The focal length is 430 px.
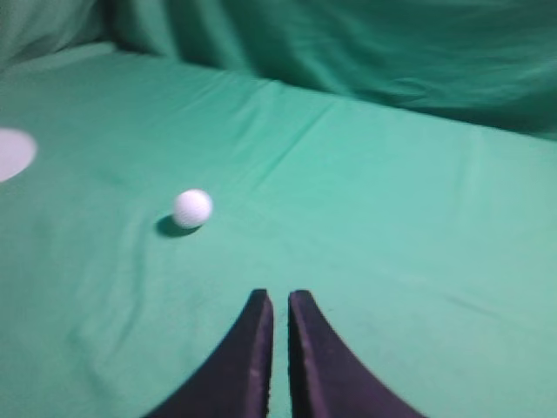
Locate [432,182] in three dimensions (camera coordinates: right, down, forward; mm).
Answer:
(191, -14, 541)

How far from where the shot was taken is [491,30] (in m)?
0.610

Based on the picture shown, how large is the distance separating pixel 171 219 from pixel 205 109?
278mm

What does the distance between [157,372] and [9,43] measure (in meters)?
0.736

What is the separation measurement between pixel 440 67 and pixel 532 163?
20.5cm

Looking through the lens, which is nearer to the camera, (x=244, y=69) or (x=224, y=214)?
(x=224, y=214)

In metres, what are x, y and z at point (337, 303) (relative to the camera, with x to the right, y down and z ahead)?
(0.052, 0.101, 0.396)

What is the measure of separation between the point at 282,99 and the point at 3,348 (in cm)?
52.7

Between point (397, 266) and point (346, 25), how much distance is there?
452mm

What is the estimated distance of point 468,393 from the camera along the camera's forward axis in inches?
12.91

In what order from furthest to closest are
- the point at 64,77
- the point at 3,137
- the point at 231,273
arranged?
1. the point at 64,77
2. the point at 3,137
3. the point at 231,273

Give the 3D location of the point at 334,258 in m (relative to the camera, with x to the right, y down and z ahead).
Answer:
(0.056, 0.066, 0.440)

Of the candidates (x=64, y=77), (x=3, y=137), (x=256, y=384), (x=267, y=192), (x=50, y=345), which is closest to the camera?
(x=256, y=384)

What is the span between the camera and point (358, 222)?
0.483 m

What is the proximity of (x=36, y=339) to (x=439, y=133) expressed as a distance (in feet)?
1.837

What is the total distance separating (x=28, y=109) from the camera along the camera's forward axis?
2.376ft

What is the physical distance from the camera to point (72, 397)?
1.088ft

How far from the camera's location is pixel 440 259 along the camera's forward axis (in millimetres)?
438

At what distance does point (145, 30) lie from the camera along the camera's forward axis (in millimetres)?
876

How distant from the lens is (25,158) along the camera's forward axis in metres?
0.594

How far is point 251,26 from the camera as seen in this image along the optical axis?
0.798 m

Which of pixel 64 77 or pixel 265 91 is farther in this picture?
pixel 64 77

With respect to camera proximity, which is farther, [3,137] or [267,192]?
[3,137]
